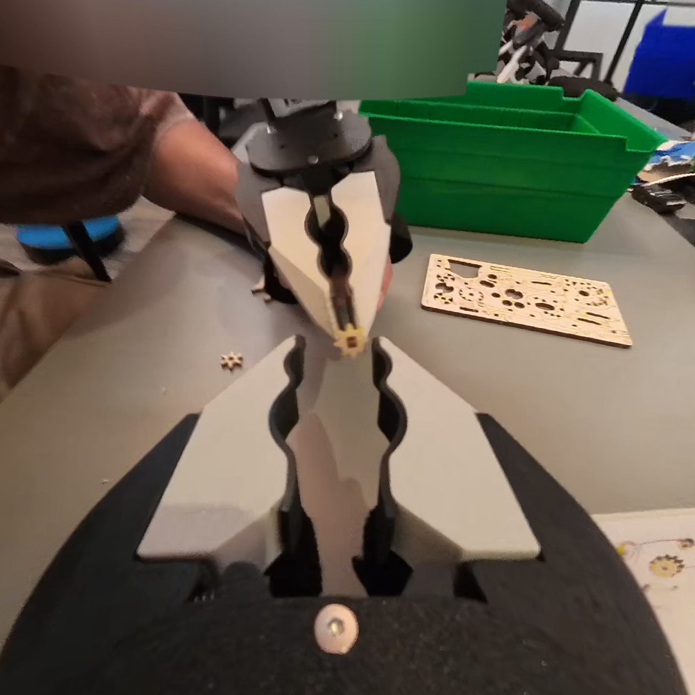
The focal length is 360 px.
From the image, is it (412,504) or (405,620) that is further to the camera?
(412,504)

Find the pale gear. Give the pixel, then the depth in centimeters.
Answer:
(350, 342), 15.7 centimeters

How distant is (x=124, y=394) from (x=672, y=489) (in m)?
0.331

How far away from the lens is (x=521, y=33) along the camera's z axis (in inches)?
34.49

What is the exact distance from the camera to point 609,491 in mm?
201

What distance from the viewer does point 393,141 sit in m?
0.362

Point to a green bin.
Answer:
[505,168]

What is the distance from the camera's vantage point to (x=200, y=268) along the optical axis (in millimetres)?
339

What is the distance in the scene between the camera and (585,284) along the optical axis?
34.8cm

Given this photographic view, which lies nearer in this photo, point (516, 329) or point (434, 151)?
point (516, 329)

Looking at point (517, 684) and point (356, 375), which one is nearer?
point (517, 684)

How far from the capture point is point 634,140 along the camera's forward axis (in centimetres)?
38.0

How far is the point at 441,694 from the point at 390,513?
29 millimetres

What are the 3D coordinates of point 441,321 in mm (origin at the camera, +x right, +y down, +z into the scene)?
(76, -20, 302)

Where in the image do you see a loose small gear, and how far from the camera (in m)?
(231,360), 0.255 m

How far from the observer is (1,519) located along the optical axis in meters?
0.168

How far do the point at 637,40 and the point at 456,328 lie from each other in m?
4.760

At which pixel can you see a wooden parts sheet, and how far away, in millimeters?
[524, 304], 320 millimeters

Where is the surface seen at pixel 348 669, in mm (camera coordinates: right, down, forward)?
(0, 40, 43)

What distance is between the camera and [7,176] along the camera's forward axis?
0.315 metres

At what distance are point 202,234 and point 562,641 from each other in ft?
1.353
